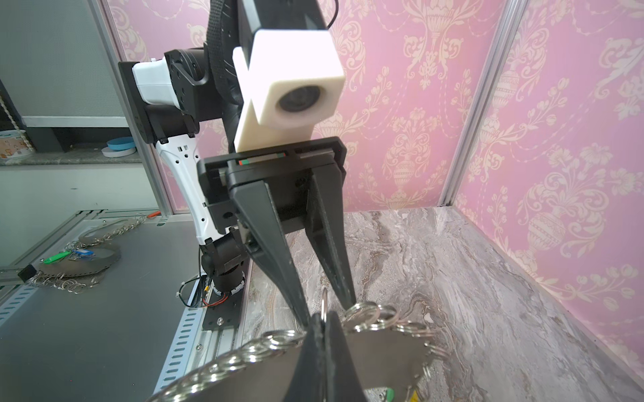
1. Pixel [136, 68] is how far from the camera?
About 34.8cm from the camera.
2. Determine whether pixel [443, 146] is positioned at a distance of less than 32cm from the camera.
No.
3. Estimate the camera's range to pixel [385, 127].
The camera is 74.3cm from pixel [385, 127].
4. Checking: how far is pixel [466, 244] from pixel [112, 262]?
The distance is about 97.9cm.
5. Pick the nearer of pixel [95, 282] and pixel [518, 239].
pixel [95, 282]
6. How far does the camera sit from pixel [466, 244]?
68.6cm, roughly.
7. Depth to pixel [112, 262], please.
57.4cm from the camera.
